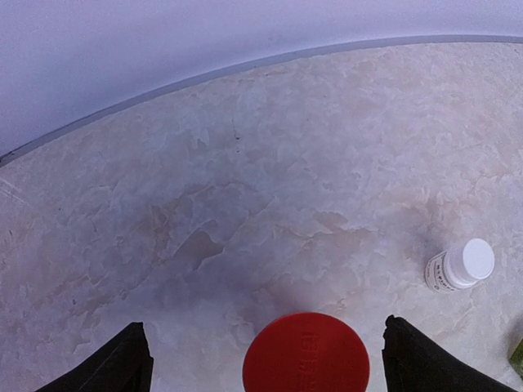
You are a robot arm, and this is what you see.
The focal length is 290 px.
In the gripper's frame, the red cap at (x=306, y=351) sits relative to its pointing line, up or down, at 1 cm down.
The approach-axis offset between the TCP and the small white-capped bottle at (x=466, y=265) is 5 cm.
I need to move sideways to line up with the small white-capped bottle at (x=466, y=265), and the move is 13 cm to the right.
